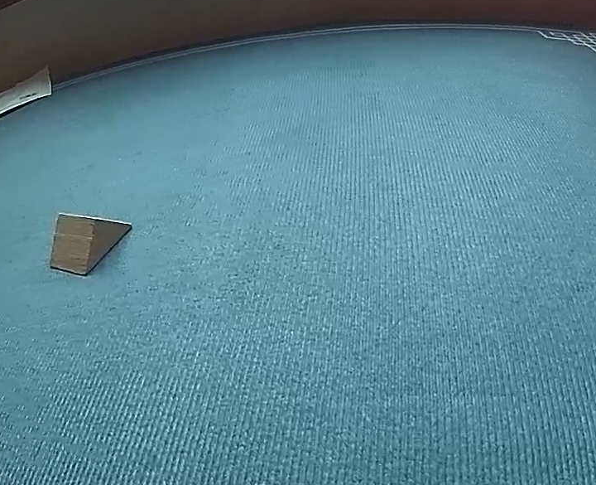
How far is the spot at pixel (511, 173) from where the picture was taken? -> Approx. 24.6 centimeters.
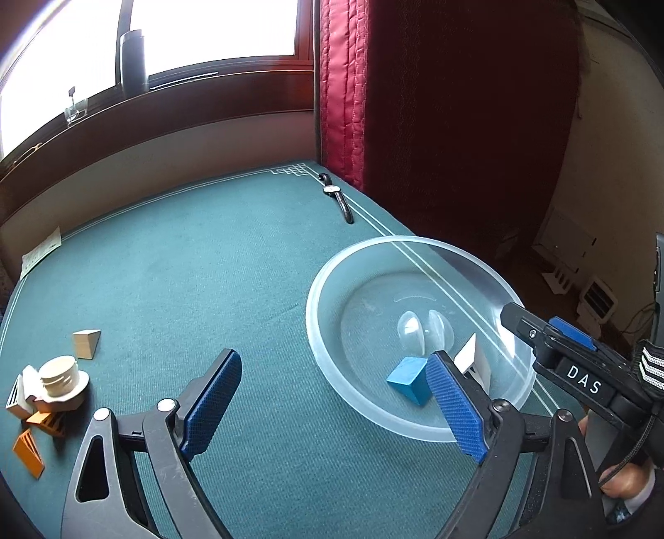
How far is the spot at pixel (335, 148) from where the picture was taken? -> Approx. 47.7 centimeters.
